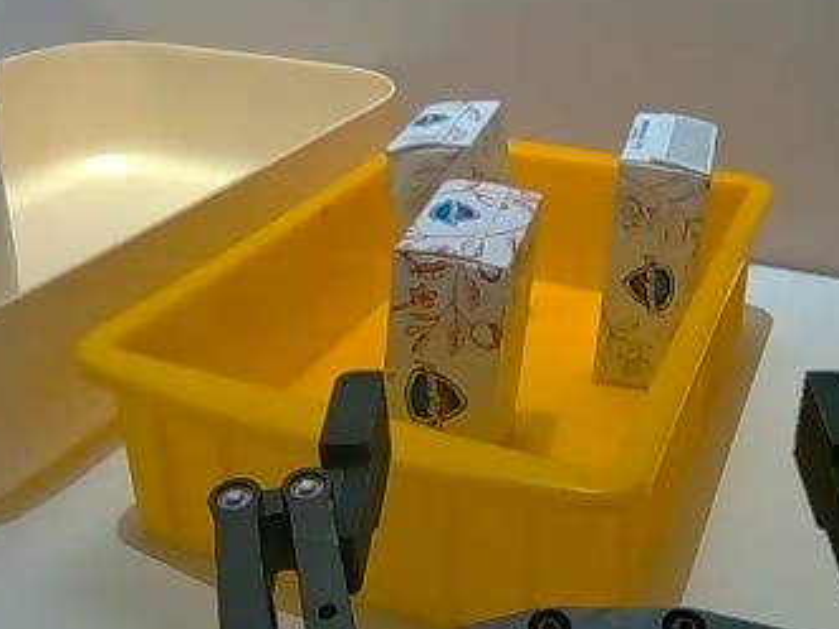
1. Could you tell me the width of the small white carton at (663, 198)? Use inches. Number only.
1.3
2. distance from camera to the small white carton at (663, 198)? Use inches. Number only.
14.6
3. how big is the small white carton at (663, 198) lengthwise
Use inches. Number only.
4.4
